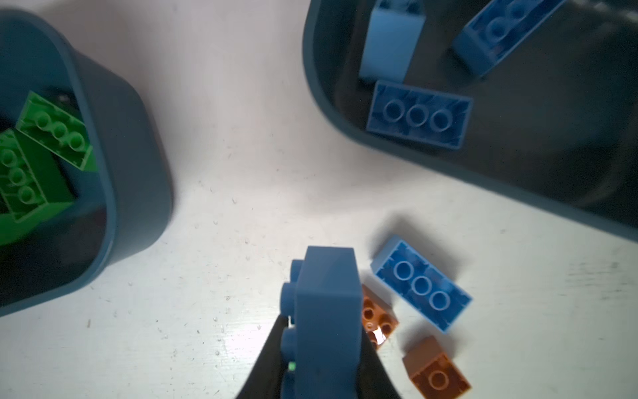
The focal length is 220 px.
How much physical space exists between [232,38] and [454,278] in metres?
0.258

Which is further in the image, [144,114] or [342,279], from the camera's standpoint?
[144,114]

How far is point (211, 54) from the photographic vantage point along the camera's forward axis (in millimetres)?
188

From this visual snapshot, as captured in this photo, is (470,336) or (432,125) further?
(470,336)

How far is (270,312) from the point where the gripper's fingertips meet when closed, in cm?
11.5

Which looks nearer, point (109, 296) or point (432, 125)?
point (432, 125)

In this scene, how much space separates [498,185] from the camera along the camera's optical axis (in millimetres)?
112

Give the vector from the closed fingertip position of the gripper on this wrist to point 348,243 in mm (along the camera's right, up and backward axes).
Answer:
(26, 13, -91)

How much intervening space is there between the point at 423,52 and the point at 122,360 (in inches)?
14.17

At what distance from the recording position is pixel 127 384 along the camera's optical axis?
0.208 meters

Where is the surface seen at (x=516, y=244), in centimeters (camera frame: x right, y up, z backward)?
(15.5, -3.6, -17.5)

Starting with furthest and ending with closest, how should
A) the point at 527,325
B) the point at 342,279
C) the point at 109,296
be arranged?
the point at 109,296 > the point at 527,325 > the point at 342,279

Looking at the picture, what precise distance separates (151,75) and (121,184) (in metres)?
0.109

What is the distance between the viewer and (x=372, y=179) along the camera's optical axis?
18.1 centimetres

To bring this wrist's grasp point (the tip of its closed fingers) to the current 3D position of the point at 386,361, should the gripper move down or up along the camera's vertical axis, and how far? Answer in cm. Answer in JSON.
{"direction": "down", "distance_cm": 7.9}

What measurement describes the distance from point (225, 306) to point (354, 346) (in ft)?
0.555

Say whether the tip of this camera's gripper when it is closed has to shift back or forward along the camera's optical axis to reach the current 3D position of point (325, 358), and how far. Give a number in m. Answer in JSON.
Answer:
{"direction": "back", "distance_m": 0.030}

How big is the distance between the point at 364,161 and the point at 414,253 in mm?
75

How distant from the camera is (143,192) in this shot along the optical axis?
15.5 cm

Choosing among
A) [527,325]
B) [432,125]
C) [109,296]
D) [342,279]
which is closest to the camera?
[342,279]

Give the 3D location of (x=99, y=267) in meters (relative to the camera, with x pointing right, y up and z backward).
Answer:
(-0.128, -0.039, -0.131)

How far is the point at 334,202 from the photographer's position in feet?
0.605

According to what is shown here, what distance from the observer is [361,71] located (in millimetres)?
161

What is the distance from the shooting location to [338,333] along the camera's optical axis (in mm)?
63

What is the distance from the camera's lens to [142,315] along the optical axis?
20.3 centimetres

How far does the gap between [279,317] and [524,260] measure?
0.647 ft

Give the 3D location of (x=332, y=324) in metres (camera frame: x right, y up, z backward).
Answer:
(0.004, -0.034, -0.063)
